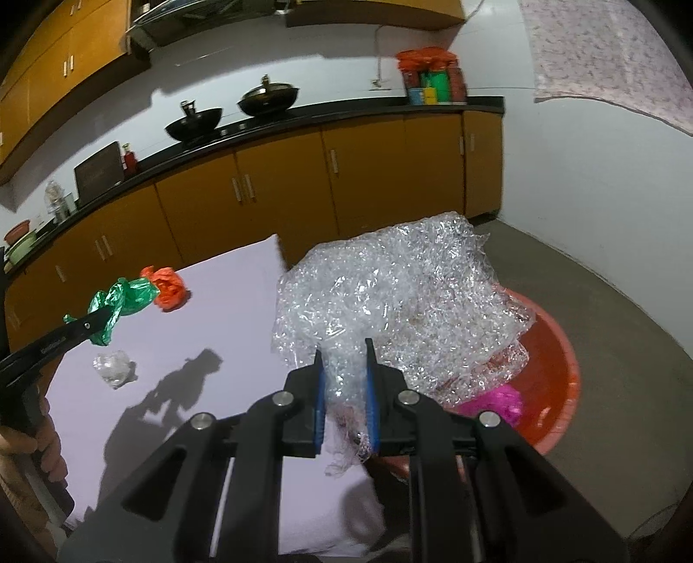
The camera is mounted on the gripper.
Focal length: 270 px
(1) Which one is more distant from the lens: the red basket at (559, 347) or the point at (221, 86)?
Solution: The point at (221, 86).
(2) Tell me if the point at (200, 237) is nearer to the camera than 200 cm.
Solution: Yes.
(3) Can you tell how far the point at (523, 387) is from the camera?
Solution: Roughly 28.3 cm.
